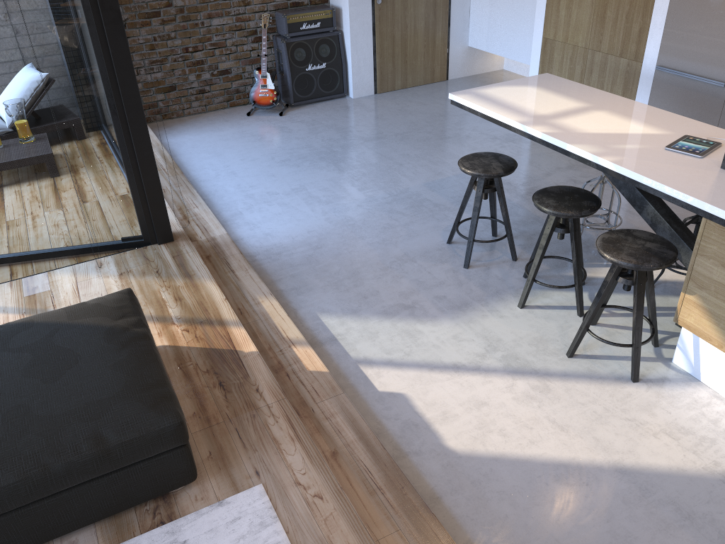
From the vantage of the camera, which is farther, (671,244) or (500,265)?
(500,265)

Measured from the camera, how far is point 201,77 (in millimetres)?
6623

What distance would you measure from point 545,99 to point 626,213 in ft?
3.88

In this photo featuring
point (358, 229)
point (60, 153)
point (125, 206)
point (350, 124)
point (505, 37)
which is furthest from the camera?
point (505, 37)

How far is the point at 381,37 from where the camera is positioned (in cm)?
686

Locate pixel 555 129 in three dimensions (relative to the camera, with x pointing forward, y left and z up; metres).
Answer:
(3.41, -1.05, 0.82)

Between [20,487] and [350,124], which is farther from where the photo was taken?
[350,124]

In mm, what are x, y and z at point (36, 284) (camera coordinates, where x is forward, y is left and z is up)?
(3630, 1885, -16)

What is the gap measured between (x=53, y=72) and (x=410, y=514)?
9.51 feet

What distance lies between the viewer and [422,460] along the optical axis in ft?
8.83

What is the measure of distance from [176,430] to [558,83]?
10.8 feet

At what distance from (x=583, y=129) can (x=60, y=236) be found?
3142 mm

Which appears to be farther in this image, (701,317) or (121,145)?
(121,145)

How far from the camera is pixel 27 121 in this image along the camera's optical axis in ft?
11.4

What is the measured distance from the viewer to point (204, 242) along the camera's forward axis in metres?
4.18

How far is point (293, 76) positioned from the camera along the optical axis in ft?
22.0

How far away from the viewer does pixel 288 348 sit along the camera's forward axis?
3208 millimetres

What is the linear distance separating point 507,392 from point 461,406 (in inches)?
9.6

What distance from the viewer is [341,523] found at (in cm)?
221

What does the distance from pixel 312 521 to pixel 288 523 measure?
0.28 ft

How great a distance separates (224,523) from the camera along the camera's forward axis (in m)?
2.23

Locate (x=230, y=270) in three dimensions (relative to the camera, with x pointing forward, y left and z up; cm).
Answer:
(386, 81, 7)

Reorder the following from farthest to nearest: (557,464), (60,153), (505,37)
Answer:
(505,37) > (60,153) > (557,464)
